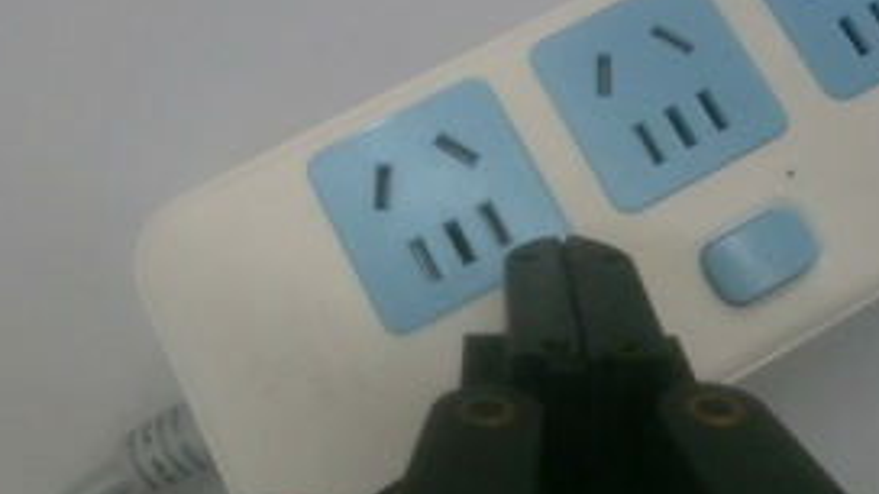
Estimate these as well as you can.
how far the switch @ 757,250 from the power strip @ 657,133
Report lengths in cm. 2.5 centimetres
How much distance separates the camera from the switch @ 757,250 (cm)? 11.3 centimetres
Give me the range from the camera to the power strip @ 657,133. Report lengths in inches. 4.7 inches
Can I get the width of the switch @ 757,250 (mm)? 12 millimetres
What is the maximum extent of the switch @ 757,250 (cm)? 1.8 centimetres
